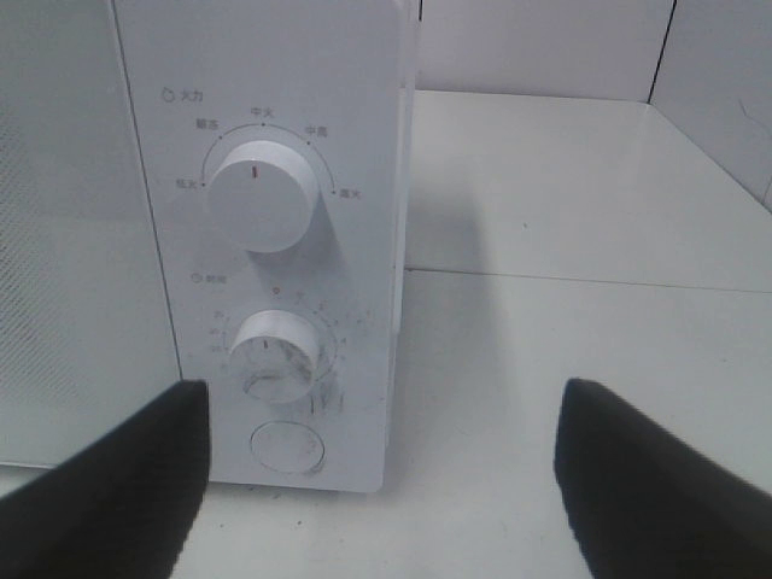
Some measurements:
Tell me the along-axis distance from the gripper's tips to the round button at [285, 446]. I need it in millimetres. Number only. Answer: 141
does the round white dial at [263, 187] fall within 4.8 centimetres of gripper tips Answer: no
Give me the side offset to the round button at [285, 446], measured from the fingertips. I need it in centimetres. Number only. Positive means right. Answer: -4.6
